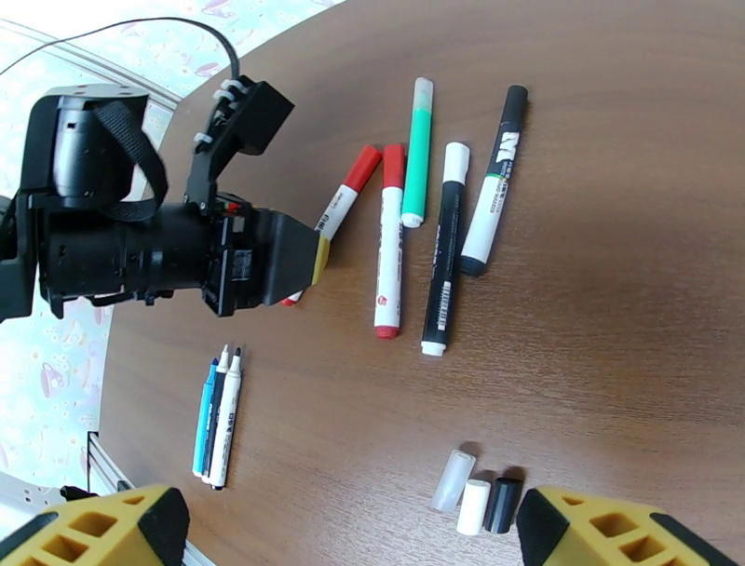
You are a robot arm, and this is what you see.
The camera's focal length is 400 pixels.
[request] After a left-right flip of the image, is the red pen cap located at [368, 160] to the right or left of the black cap located at [506, 488]?
[A] right
[B] left
[reply] A
[request] If someone meant to list the red pen cap located at [368, 160] and the black cap located at [506, 488] from right to left but mistakenly went left to right, which would they name first, the black cap located at [506, 488] or the red pen cap located at [368, 160]?
[A] the black cap
[B] the red pen cap
[reply] B
[request] Imagine walking toward the camera from a point far beyond both objects along its line of sight. Which would you reach second, the red pen cap located at [368, 160] or the black cap located at [506, 488]?
[A] the black cap
[B] the red pen cap
[reply] A
